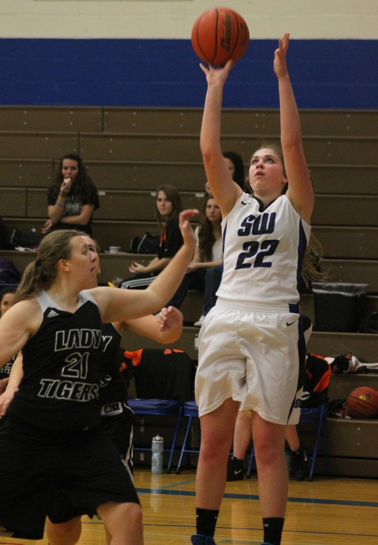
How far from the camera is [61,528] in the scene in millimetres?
6402

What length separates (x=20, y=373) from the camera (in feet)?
21.1

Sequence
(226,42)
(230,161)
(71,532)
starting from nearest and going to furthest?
(71,532), (226,42), (230,161)

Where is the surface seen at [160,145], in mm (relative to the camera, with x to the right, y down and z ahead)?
(-349, -1555, 19312)

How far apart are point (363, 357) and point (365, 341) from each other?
155mm

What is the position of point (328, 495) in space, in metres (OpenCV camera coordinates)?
(1.03, 1.64, 11.60)

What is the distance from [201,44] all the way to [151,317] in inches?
73.5

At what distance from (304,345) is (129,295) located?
0.95 metres

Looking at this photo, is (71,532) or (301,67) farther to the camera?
(301,67)

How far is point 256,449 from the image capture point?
673 centimetres

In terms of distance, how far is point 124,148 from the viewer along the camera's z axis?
19.4 m

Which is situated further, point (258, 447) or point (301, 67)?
point (301, 67)

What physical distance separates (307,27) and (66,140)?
3319 millimetres

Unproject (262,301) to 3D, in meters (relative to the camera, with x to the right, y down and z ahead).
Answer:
(0.32, 0.12, 6.86)

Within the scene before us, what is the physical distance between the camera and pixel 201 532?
676cm

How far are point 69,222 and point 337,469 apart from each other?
4.74 metres

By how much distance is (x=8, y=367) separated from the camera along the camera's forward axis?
1170 cm

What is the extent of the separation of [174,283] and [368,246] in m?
10.9

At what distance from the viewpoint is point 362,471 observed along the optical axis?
43.6 ft

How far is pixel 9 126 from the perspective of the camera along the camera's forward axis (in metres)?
20.1

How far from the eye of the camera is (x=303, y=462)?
12.9 m

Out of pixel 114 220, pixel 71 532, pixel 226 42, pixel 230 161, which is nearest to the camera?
pixel 71 532
